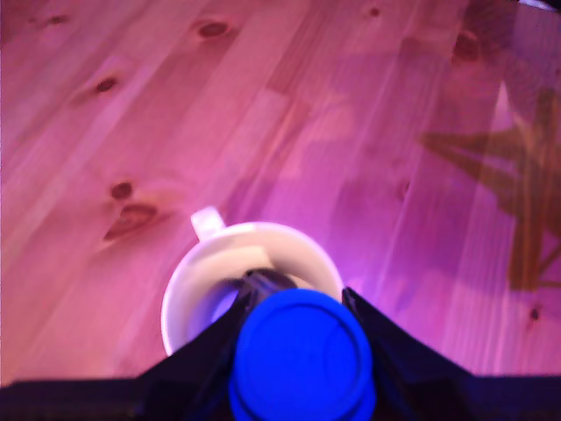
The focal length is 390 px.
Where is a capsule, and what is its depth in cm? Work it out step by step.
Pixel: (302, 355)
Endpoints: (234, 354), (371, 354)
Span in the image = 371 - 234 = 137 px
True span ≈ 2.9 cm
Depth = focal length * true span / span in the image = 390 * 2.9 / 137 = 8.3 cm
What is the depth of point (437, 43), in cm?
36.6
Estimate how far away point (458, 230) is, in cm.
28.2
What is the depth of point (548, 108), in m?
0.333
